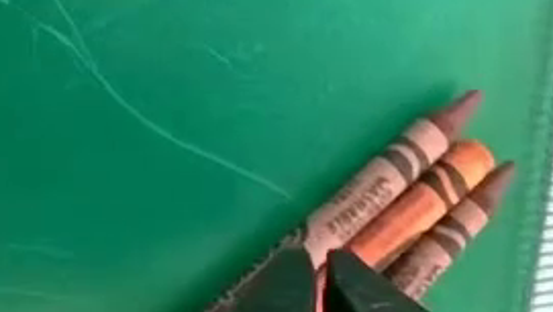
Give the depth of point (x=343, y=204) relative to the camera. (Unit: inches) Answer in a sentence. The camera sees point (x=343, y=204) at a depth of 5 inches.
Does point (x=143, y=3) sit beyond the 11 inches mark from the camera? nope
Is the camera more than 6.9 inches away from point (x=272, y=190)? nope
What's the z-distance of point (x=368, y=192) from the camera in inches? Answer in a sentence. From the viewpoint of this photo, point (x=368, y=192) is 5 inches away.
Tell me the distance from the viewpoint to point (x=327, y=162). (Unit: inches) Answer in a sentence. Looking through the camera, point (x=327, y=162) is about 5 inches away.
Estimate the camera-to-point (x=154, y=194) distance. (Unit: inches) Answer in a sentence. Along the camera's viewing axis, point (x=154, y=194) is 5 inches out.
